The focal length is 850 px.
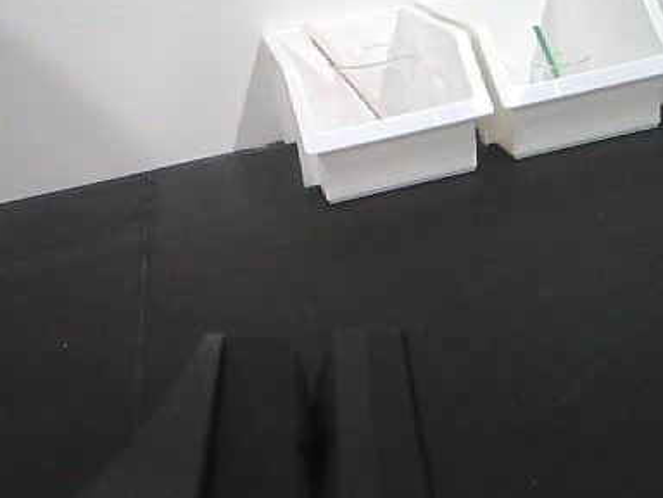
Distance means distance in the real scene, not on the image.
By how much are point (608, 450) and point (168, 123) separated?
0.598 m

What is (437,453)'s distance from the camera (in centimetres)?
41.2

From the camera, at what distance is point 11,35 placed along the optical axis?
805 mm

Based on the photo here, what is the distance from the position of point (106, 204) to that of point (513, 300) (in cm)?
43.4

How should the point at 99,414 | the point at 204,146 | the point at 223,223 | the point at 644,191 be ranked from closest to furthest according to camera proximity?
1. the point at 99,414
2. the point at 644,191
3. the point at 223,223
4. the point at 204,146

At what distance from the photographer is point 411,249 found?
0.607 meters

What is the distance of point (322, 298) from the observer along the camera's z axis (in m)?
0.567

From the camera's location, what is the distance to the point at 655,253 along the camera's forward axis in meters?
0.547

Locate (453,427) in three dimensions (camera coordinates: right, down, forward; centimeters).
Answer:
(5.9, 8.7, 42.9)

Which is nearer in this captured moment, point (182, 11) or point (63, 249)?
point (63, 249)

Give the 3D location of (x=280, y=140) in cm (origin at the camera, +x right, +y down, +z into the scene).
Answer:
(-5.3, -11.4, 89.1)

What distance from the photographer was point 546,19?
87.6 cm

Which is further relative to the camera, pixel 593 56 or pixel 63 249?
pixel 593 56

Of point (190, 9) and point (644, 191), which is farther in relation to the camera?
point (190, 9)

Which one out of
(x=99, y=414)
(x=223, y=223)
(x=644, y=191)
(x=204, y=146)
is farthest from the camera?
(x=204, y=146)

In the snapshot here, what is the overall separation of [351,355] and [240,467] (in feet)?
0.079

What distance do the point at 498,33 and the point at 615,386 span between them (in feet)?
1.725

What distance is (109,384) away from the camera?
20.41 inches

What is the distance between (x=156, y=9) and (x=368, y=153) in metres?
0.290

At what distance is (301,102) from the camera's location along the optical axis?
0.675 metres

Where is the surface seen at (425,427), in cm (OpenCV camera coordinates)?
(4.6, 8.7, 43.0)

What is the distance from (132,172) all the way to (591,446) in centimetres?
60.5

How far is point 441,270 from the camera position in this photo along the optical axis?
573 mm
